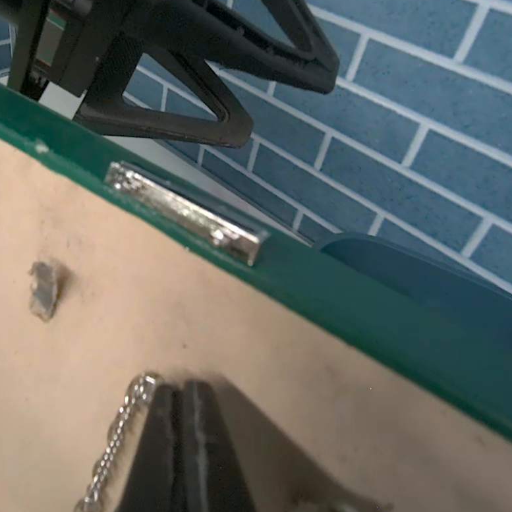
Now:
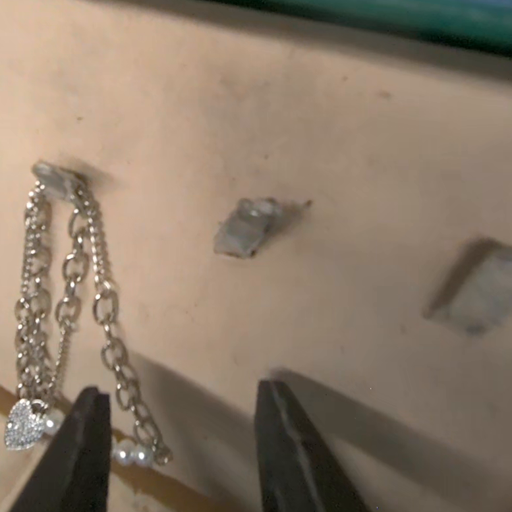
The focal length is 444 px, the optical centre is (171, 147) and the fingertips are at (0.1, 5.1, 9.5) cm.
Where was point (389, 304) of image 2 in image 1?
out of view
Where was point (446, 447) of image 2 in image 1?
out of view
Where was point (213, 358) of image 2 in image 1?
out of view
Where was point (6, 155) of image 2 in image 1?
[107, 348]
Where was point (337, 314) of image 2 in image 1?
out of view
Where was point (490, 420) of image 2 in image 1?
out of view
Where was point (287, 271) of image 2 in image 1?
out of view
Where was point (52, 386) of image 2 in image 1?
out of view
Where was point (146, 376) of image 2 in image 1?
out of view
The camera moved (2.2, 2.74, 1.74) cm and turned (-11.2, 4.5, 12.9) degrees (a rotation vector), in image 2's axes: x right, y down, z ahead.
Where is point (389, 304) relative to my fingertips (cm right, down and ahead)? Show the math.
Match in image 1: out of view, so can't triangulate
Depth by eye ≈ 7.9 cm
Right of the camera ≈ 3.9 cm
Down from the camera ≈ 2.6 cm
From the fingertips = (right, down, depth) - fingertips = (3.9, 2.6, 7.9) - (0.1, 5.1, 9.5) = (3.8, -2.5, -1.6) cm
Would the fingertips close on that exact spot? no
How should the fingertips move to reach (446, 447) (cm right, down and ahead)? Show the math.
Match in image 1: out of view, so can't triangulate
Depth by eye ≈ 8.4 cm
Right of the camera ≈ 5.2 cm
Down from the camera ≈ 5.3 cm
From the fingertips = (right, down, depth) - fingertips = (5.2, 5.3, 8.4) - (0.1, 5.1, 9.5) = (5.1, 0.2, -1.1) cm
Would the fingertips close on that exact spot? no
